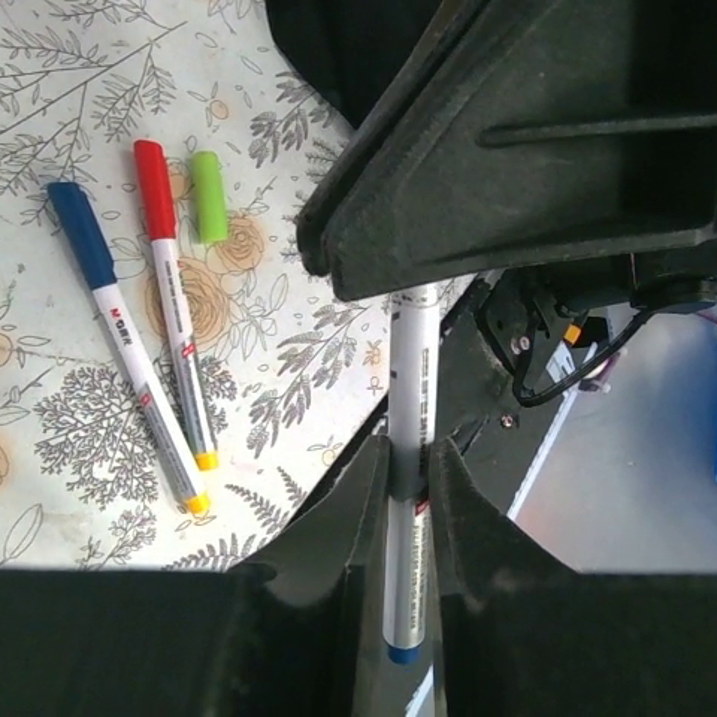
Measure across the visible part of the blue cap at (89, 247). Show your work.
Real size ≈ 4.1 cm
Endpoints: (62, 183), (106, 286)
Size in pixels = √((106 - 62)² + (286 - 183)²) = 112 px
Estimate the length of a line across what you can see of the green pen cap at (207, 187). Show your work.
Real size ≈ 4.2 cm
Endpoints: (203, 151), (215, 243)
Size in pixels = √((215 - 203)² + (243 - 151)²) = 93 px
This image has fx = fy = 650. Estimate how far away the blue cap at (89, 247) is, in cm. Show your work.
Depth = focal length · real size / size in pixels = 650 · 4.1 / 112 = 23.8 cm
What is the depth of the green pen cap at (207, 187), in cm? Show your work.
Depth = focal length · real size / size in pixels = 650 · 4.2 / 93 = 29.4 cm
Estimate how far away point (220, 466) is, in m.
0.286
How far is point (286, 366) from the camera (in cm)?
31.7
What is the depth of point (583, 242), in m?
0.127
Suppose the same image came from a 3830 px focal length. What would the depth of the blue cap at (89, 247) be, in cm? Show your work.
Depth = focal length · real size / size in pixels = 3830 · 4.1 / 112 = 140.2 cm
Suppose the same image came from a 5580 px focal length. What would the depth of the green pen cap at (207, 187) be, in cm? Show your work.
Depth = focal length · real size / size in pixels = 5580 · 4.2 / 93 = 252.0 cm
